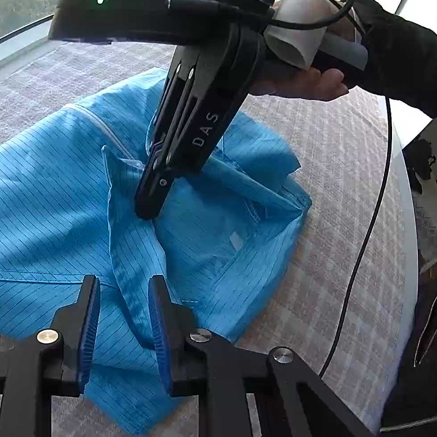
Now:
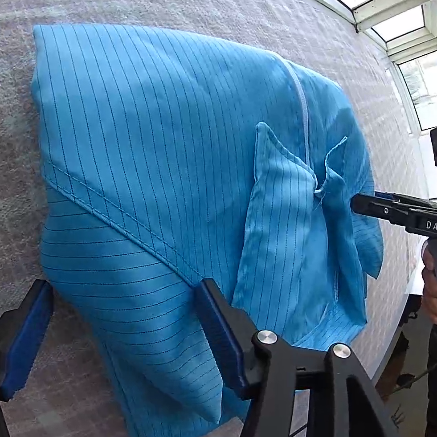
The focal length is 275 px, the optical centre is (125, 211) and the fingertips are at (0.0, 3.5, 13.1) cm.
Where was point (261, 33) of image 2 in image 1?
[76, 86]
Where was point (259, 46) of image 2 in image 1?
[74, 99]
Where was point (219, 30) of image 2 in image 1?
[39, 115]
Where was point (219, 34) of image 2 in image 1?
[38, 119]
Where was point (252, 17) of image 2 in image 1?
[65, 79]
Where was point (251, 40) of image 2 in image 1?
[67, 100]
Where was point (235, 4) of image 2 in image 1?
[47, 82]
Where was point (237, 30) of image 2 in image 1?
[53, 103]
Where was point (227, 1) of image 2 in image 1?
[40, 85]
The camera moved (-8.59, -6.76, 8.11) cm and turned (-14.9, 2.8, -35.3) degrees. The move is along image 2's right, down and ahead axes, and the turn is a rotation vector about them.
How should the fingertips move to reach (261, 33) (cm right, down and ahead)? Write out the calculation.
Same point in image 1: (76, 86)
Lens distortion: too large to triangulate
Depth ≈ 15.3 cm
Right of the camera ≈ 10.0 cm
Down from the camera ≈ -13.2 cm
From the fingertips = (right, down, depth) - fingertips = (10.0, -13.2, 15.3) - (0.0, 3.5, 13.1) = (10.0, -16.7, 2.2) cm
Would the fingertips close on that exact spot? no
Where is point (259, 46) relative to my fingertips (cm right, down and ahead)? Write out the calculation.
Same point in image 1: (74, 99)
Lens distortion: too large to triangulate
Depth ≈ 15.1 cm
Right of the camera ≈ 9.5 cm
Down from the camera ≈ -11.7 cm
From the fingertips = (right, down, depth) - fingertips = (9.5, -11.7, 15.1) - (0.0, 3.5, 13.1) = (9.5, -15.2, 2.0) cm
Would the fingertips close on that exact spot? no
